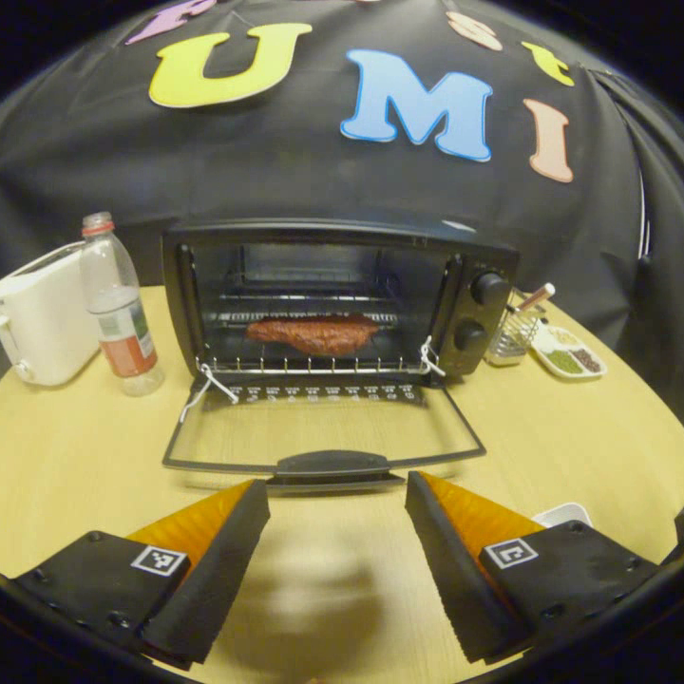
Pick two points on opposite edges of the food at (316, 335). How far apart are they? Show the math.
Physical size ≈ 13.1 cm
Edges: (252, 339), (373, 333)
Size in the image = sqrt((373 - 252)^2 + (339 - 333)^2) = 121 px
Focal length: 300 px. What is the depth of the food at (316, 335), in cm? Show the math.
Depth = focal length * physical size / size in the image = 300 * 13.1 / 121 = 32.5 cm
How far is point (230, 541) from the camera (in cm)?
8.4
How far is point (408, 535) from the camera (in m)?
0.200
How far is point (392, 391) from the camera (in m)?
0.361
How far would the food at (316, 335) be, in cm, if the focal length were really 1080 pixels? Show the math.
Depth = focal length * physical size / size in the image = 1080 * 13.1 / 121 = 116.9 cm
